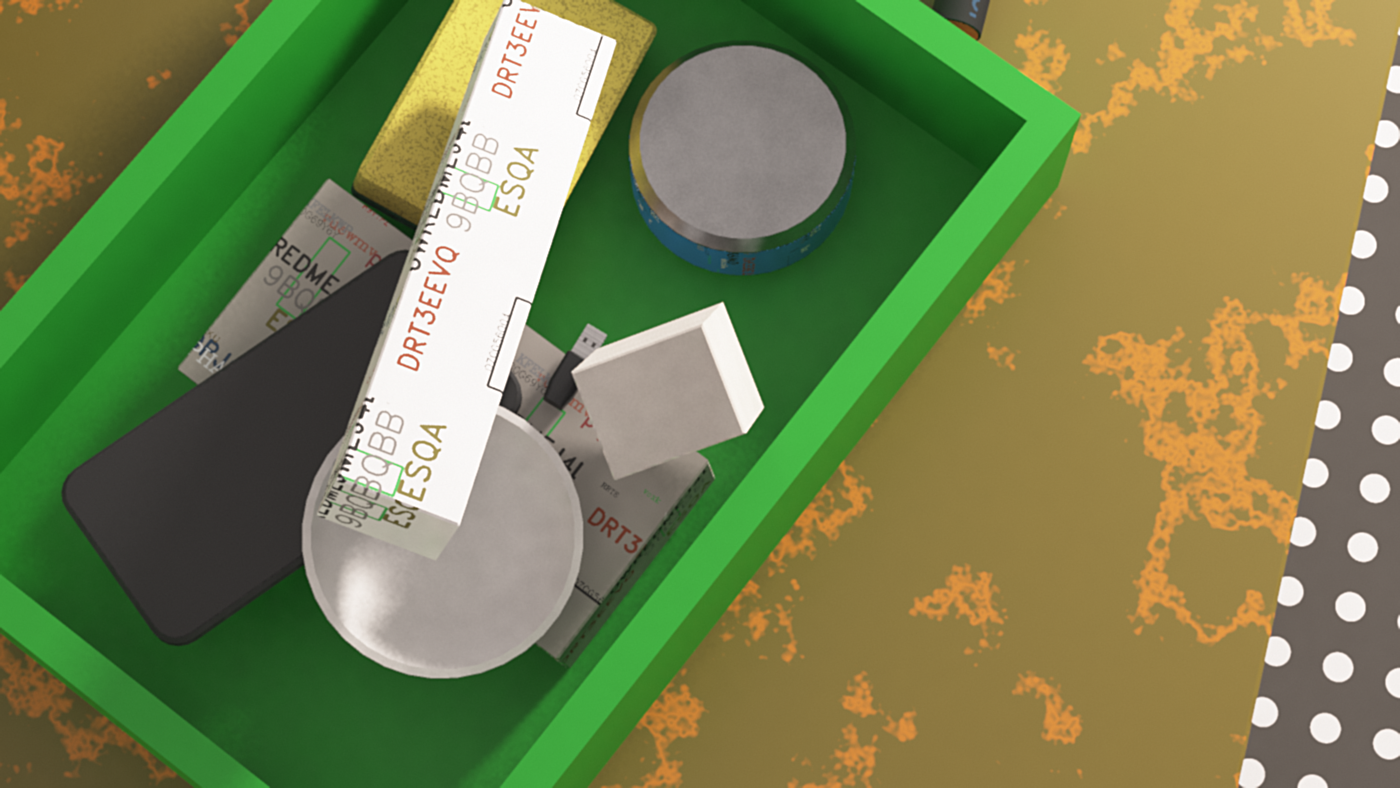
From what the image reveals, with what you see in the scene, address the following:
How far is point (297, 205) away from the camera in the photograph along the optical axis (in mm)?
1162

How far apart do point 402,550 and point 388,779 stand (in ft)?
0.293

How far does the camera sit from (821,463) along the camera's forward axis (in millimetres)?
1090

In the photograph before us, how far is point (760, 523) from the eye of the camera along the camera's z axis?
1054mm

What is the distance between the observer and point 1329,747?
75.29 inches

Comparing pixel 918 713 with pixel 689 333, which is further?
pixel 918 713

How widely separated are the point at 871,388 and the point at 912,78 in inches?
5.12

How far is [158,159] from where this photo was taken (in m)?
1.091

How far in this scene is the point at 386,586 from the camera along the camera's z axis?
1.070 meters

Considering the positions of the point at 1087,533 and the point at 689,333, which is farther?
the point at 1087,533

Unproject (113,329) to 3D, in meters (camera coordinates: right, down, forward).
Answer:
(-0.220, -0.024, 1.138)

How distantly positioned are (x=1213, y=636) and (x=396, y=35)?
0.389 meters

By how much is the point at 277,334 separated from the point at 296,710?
0.138m

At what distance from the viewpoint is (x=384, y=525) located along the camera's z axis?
101.2 cm

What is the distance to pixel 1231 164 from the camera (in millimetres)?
1169

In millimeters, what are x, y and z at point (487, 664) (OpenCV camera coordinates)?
(-74, 94, 1056)
